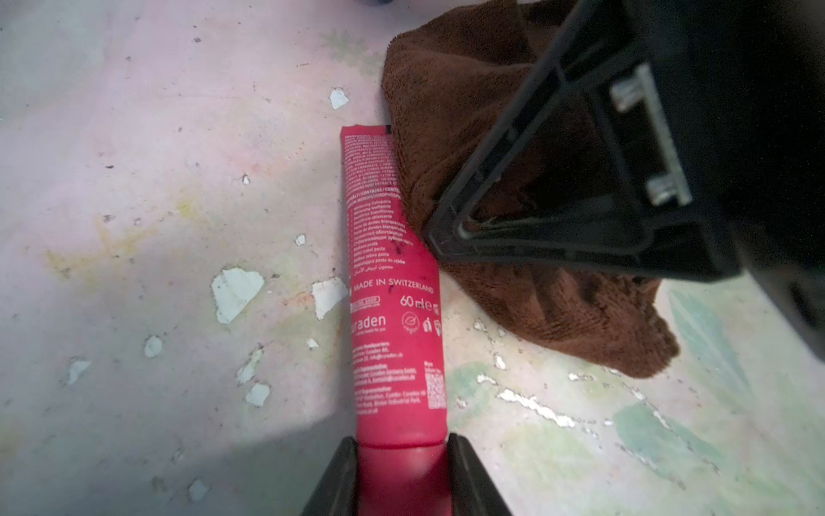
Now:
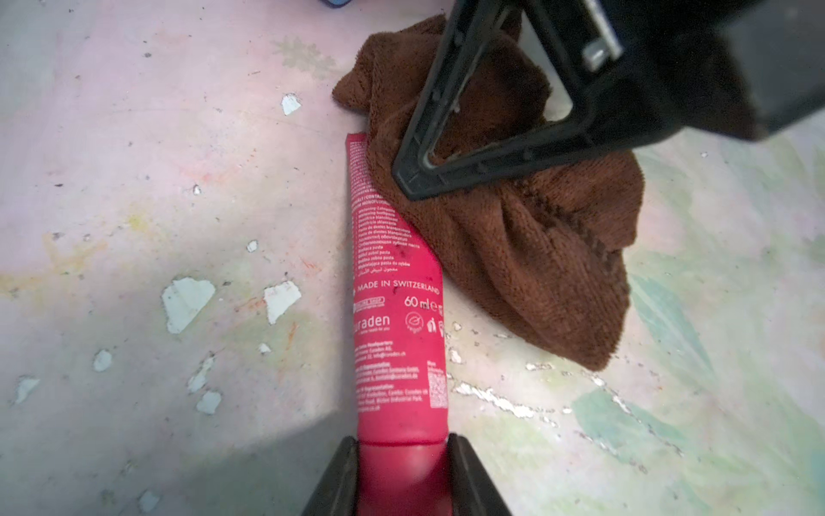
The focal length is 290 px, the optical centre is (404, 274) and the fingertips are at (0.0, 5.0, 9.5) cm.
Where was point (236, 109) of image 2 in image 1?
[285, 101]
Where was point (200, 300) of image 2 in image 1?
[249, 291]
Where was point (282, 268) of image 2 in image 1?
[330, 263]
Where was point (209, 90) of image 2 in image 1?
[258, 80]
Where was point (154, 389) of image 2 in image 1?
[204, 378]
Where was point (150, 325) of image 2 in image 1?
[200, 313]
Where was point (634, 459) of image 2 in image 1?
[673, 475]
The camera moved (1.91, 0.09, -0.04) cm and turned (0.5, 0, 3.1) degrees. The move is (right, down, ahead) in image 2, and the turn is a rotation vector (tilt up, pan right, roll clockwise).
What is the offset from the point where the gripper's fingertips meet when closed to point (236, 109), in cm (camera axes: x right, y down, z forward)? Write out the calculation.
In image 1: (285, 101)
Lens distortion: small
Corrected for the turn = (285, 101) rotated by (-0.5, 0, -3.1) degrees = (277, 111)
Shift in x = 277 - 236 = 41 px
Pixels from centre = 277 - 404 = -127 px
Depth = (focal length * move right - pixels from centre * move ahead) / shift = (290 * 1.91 - (-127) * (-0.04)) / 41 = (553.9 - 5.08) / 41 = 548.82 / 41 = 13.4 cm
Right of the camera ~ -7.8 cm
Down from the camera ~ -7.1 cm
From the fingertips = (right, down, depth) - fingertips = (-7.8, -7.1, 13.4) - (0.0, 5.0, 9.5) = (-7.8, -12.1, 3.9) cm
If I closed now, would that point be between the fingertips? no
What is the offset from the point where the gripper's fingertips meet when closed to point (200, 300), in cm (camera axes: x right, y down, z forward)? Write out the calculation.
In image 1: (249, 291)
Lens distortion: small
Corrected for the turn = (249, 291) rotated by (-0.5, 0, -3.1) degrees = (250, 302)
Shift in x = 250 - 200 = 50 px
Pixels from centre = 250 - 404 = -154 px
Depth = (focal length * move right - pixels from centre * move ahead) / shift = (290 * 1.91 - (-154) * (-0.04)) / 50 = (553.9 - 6.16) / 50 = 547.74 / 50 = 11.0 cm
Right of the camera = (x - centre x) * depth / focal length = (200 - 404) * 11.0 / 290 = -7.7 cm
Down from the camera = (y - centre y) * depth / focal length = (300 - 274) * 11.0 / 290 = 1.0 cm
From the fingertips = (right, down, depth) - fingertips = (-7.7, 1.0, 11.0) - (0.0, 5.0, 9.5) = (-7.7, -4.0, 1.5) cm
If I closed now, would that point be between the fingertips? no
